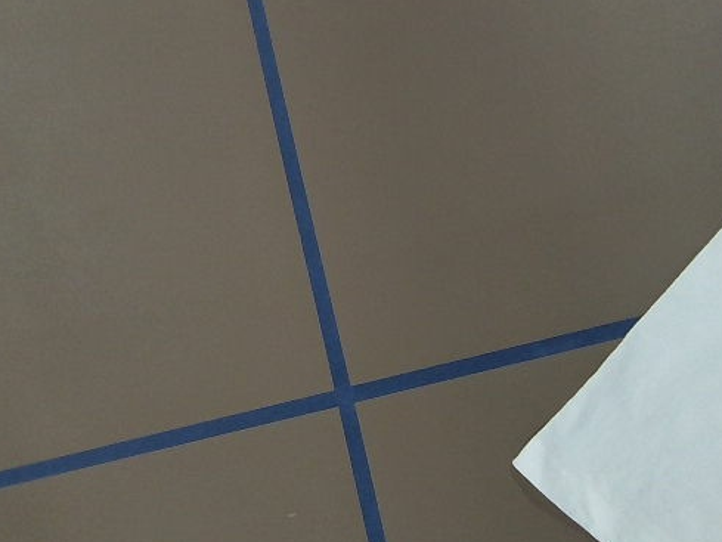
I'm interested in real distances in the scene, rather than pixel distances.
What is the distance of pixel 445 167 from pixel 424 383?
0.440ft

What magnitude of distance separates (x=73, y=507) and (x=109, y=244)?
163 mm

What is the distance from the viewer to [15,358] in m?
0.434

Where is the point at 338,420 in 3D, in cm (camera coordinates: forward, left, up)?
(40.8, 1.3, -8.9)

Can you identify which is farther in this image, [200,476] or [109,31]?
[109,31]

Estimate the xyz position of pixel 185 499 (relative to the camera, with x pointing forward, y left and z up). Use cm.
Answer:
(40.8, 10.5, -13.7)

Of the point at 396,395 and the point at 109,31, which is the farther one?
the point at 109,31

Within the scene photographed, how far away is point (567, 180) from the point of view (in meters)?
0.421

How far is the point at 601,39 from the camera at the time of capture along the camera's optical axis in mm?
435

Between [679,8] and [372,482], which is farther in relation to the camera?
[679,8]

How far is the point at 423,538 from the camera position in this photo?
391 mm

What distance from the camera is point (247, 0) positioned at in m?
0.464

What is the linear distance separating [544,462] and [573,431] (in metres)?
0.025

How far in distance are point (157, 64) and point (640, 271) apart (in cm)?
33.6

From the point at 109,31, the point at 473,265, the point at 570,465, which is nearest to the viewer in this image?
the point at 570,465

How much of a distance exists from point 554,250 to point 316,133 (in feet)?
0.545

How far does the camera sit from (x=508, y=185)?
0.424 metres

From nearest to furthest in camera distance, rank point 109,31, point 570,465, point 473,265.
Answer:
point 570,465 → point 473,265 → point 109,31

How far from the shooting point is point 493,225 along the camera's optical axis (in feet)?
1.380

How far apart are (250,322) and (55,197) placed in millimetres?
157

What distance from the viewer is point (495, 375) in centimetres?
40.4

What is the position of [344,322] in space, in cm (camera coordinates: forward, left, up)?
(41.9, 1.0, -3.2)

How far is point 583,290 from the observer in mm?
408
